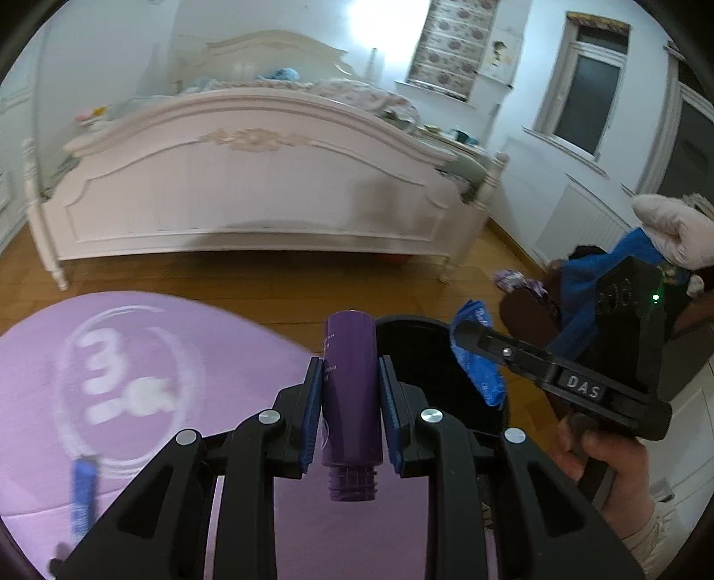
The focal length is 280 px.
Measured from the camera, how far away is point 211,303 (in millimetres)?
938

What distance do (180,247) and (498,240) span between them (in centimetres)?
225.2

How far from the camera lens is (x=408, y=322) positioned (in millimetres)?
438

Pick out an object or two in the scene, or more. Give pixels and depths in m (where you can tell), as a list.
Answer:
- white bed (250, 188): 0.801 m
- purple bottle (351, 393): 0.103 m
- black trash bin (428, 353): 0.482 m
- blue pack (479, 362): 0.178 m
- chair (523, 315): 1.115 m
- blue tube (82, 495)

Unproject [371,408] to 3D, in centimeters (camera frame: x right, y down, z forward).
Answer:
(0.8, 4.3, 10.1)

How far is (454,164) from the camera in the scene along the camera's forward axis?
93.8cm

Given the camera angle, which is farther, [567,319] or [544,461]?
[567,319]

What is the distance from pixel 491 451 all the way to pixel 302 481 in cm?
13.4

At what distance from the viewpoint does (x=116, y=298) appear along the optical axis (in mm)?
197

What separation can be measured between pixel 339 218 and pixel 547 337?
1.011 m

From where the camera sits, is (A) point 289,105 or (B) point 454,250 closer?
(A) point 289,105

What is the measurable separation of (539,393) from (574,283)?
501 millimetres

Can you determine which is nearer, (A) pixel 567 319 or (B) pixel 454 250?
(A) pixel 567 319

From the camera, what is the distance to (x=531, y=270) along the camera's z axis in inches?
69.07

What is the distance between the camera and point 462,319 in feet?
0.595

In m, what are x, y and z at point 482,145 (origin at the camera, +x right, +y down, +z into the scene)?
(1.225, -1.415, 2.070)

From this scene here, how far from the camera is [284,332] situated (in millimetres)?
932

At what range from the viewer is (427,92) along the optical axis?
2090mm
